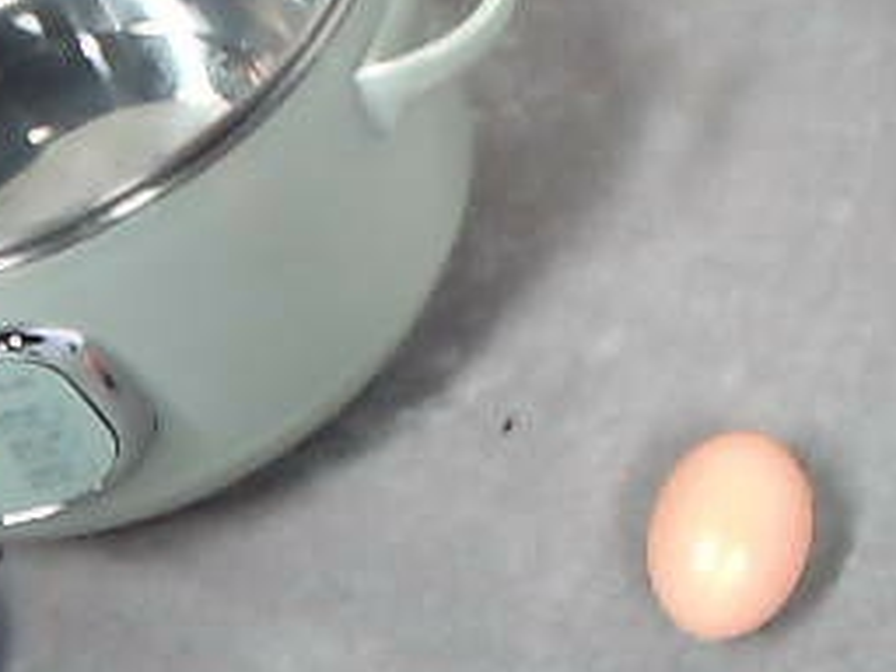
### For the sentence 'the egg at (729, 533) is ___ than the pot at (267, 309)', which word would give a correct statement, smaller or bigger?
smaller

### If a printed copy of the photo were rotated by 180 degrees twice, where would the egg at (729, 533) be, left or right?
right

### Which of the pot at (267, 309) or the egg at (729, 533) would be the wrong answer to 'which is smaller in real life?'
the pot

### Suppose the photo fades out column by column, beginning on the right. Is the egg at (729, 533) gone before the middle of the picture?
yes

